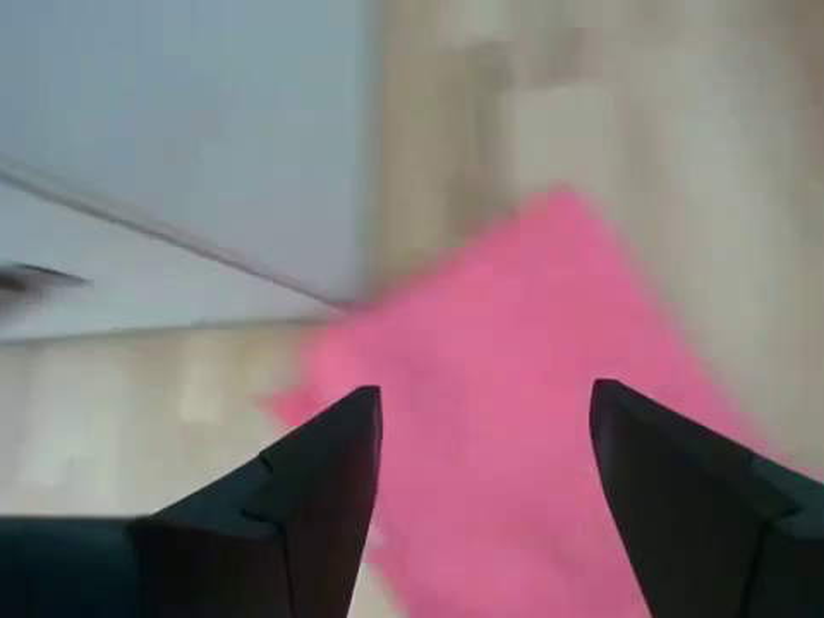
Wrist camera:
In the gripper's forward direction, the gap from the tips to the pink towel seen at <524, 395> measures 113 mm.
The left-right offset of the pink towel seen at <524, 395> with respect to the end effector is 24 mm to the right.
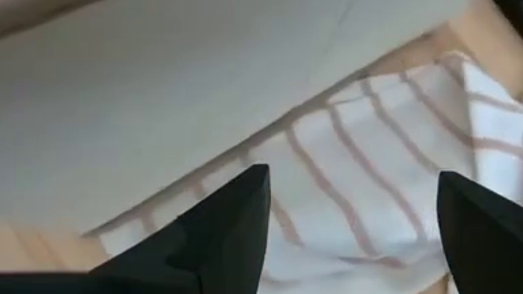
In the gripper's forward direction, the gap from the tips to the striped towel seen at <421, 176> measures 143 mm.
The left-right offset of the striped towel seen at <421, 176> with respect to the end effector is 55 mm to the right.
